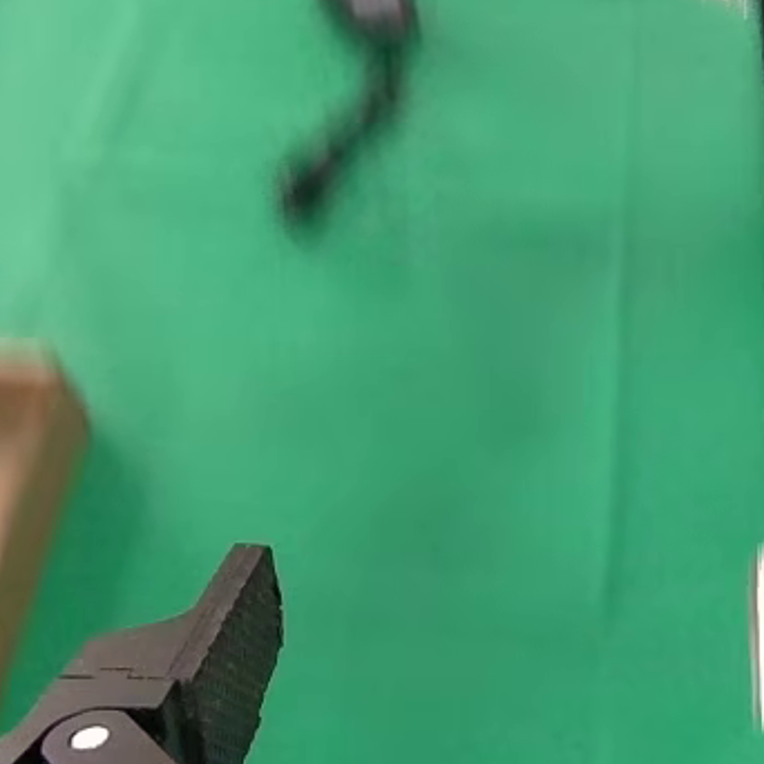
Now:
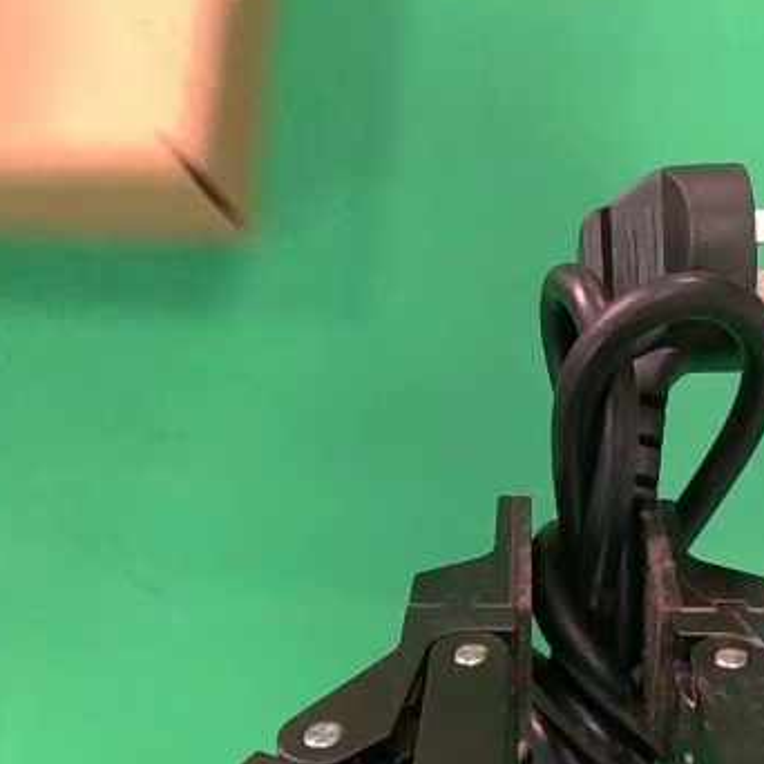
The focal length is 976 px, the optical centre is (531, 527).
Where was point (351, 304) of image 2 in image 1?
out of view
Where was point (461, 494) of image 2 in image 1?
out of view
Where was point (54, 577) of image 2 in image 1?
out of view
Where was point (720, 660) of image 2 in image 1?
on the gripper
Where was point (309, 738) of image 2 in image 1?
on the gripper
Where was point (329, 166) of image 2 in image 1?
out of view
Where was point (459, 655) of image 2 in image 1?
on the gripper
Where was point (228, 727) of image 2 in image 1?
out of view
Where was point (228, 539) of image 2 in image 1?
out of view
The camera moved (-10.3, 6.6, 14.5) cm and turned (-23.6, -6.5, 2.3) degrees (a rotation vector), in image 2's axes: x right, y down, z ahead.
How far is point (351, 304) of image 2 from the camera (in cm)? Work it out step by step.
Same point in image 1: out of view, so can't triangulate
Estimated depth ≈ 30.5 cm
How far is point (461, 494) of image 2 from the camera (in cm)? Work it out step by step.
Same point in image 1: out of view, so can't triangulate
Estimated depth ≈ 30.0 cm
